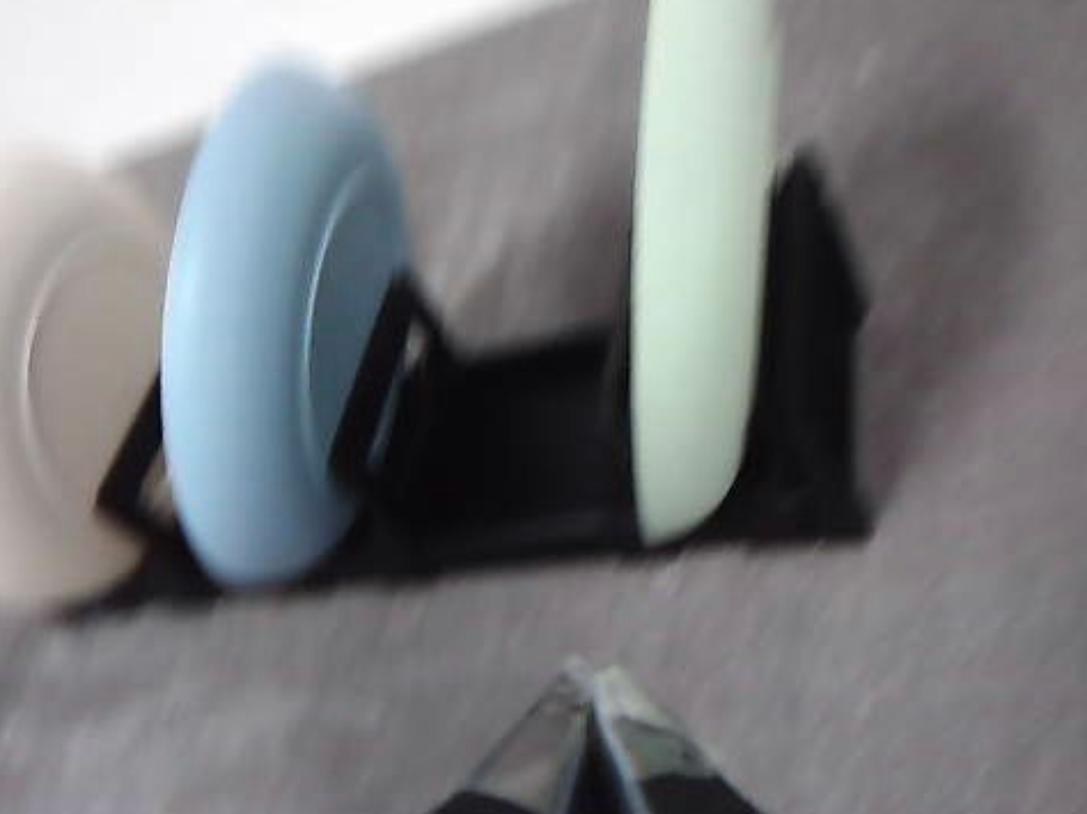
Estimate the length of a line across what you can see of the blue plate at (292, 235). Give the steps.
Real span ≈ 17.3 cm
Edge pixels: (223, 583), (325, 82)
Apparent span = √((325 - 223)² + (583 - 82)²) = 511 px
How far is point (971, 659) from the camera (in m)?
0.314
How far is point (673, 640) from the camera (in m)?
0.363
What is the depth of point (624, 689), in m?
0.121
